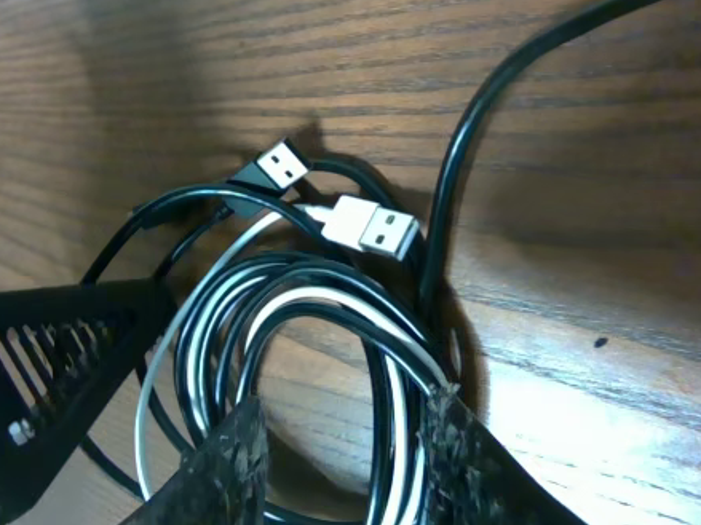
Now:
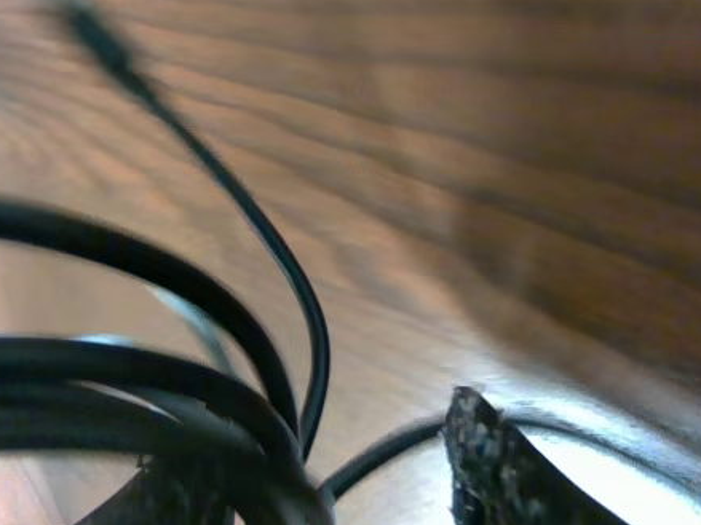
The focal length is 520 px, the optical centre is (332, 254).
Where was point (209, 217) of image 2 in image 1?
hidden
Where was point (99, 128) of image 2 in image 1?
out of view
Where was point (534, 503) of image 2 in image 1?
on the gripper
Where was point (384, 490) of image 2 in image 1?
hidden
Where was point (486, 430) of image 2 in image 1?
on the gripper
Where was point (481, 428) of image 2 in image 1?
on the gripper
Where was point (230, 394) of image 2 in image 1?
on the gripper
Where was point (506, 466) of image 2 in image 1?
on the gripper
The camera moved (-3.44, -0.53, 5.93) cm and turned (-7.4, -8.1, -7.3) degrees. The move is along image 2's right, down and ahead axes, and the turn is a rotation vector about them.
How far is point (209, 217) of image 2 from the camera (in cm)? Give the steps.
In image 1: hidden, so can't triangulate
Estimated depth ≈ 19.7 cm
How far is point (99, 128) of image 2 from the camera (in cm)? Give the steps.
In image 1: out of view, so can't triangulate
Estimated depth ≈ 25.5 cm
